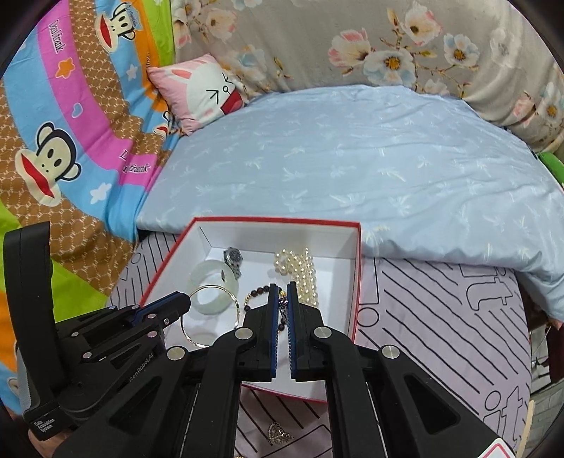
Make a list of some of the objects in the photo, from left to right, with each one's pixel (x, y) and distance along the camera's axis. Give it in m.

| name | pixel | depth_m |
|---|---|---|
| pink rabbit pillow | [198, 92] | 0.657 |
| pale jade bangle | [198, 277] | 0.282 |
| silver wristwatch | [233, 258] | 0.296 |
| pearl necklace | [301, 267] | 0.251 |
| white box | [334, 247] | 0.266 |
| light blue quilt | [424, 177] | 0.314 |

